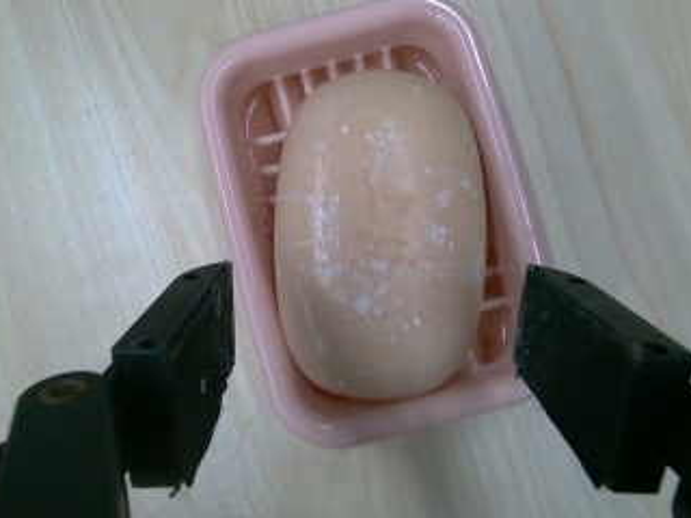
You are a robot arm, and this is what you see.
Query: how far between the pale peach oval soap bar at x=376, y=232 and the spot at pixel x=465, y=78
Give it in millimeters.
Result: 55 mm.
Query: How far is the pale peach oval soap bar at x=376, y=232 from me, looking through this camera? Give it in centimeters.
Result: 12.0 cm.
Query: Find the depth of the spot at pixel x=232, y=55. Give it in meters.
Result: 0.134 m.
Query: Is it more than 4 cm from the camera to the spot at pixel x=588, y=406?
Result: Yes.
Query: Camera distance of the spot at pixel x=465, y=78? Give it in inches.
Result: 5.4 in.
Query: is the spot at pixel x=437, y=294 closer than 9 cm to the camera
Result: No.
